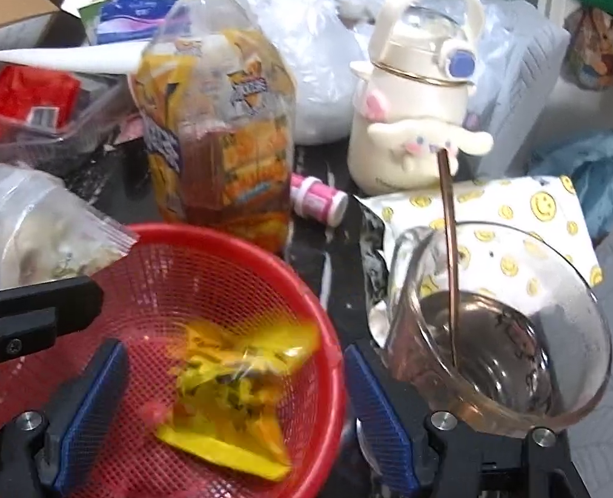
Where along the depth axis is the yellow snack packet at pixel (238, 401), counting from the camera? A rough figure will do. 0.15 m.
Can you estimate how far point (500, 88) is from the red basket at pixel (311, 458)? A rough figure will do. 0.43 m.
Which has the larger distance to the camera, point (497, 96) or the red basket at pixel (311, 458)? Point (497, 96).
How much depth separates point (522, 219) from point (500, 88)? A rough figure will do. 0.14 m.
